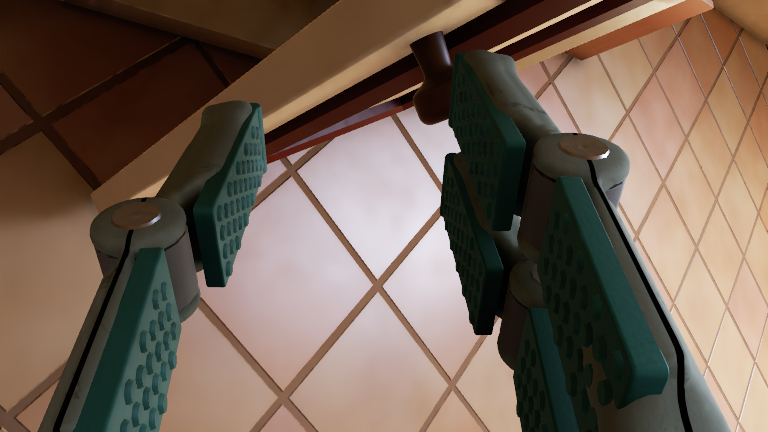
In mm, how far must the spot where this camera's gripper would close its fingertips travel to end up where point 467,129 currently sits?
27

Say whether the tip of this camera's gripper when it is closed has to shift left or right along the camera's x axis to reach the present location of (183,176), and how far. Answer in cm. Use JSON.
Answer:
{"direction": "left", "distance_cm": 3.1}

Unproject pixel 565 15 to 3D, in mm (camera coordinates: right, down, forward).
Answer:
(124, -137, 394)

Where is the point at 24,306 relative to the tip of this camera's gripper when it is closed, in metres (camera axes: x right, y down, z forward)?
(-0.276, 0.081, 0.323)

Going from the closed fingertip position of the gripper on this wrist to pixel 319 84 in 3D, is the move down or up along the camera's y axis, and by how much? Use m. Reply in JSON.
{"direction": "up", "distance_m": 0.037}

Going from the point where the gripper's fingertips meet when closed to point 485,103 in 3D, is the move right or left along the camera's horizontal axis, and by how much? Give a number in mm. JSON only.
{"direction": "right", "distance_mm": 25}

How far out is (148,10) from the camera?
0.52m

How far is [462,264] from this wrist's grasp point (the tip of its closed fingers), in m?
0.03

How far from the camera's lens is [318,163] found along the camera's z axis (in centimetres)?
64.3

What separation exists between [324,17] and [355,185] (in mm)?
482

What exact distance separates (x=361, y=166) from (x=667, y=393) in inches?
24.83

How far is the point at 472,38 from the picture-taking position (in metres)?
0.20

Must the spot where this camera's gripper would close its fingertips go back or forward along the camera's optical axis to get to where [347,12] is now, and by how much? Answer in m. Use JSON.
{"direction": "forward", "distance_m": 0.051}

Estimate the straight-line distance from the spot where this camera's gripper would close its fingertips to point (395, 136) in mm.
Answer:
596

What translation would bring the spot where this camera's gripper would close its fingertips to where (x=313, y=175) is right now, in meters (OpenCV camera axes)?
(-0.071, -0.035, 0.506)

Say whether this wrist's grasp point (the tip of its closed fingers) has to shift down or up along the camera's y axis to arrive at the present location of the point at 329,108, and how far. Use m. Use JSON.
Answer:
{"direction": "up", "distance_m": 0.040}

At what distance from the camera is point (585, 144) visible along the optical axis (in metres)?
0.09

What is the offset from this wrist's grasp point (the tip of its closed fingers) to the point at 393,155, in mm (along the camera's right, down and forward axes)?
(18, -65, 583)

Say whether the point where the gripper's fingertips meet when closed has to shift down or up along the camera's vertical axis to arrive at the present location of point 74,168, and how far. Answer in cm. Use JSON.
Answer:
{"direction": "up", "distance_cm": 3.0}

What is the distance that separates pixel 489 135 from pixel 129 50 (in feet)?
1.69
